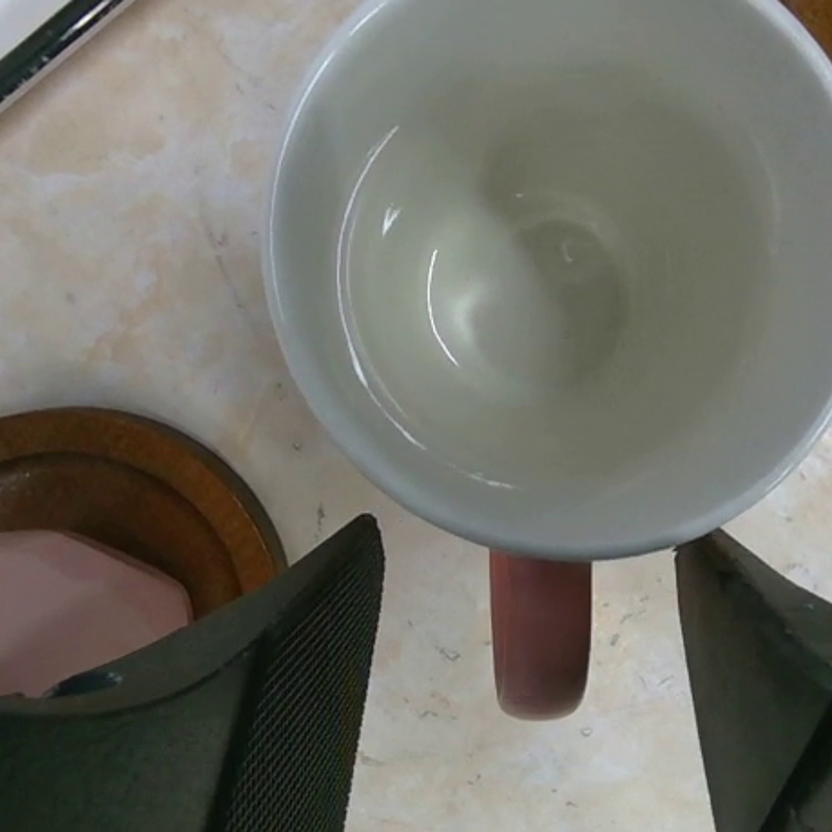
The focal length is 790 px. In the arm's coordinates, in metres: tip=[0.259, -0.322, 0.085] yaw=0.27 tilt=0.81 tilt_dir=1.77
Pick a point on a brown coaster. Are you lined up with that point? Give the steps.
Brown coaster: pixel (91, 472)
Going straight down, the gripper lands at: (529, 536)
Offset right in the image ≈ -0.107 m
Offset up in the image ≈ 0.006 m
Image right, in the arm's axes = (cos(yaw), sin(yaw)) = (cos(0.27), sin(0.27)) = (0.964, 0.267)
Image up, in the arm's axes = (-sin(yaw), cos(yaw)) = (-0.267, 0.964)
Move = offset right × image right + offset up × image up = -0.107 × (0.964, 0.267) + 0.006 × (-0.267, 0.964) = (-0.105, -0.023) m
Target = tip + move = (0.259, -0.322) + (-0.105, -0.023) = (0.154, -0.345) m
Length of the move = √((-0.105)² + (-0.023)²) = 0.107 m
Lined up (within 0.02 m)? 0.107 ≥ 0.02, so no
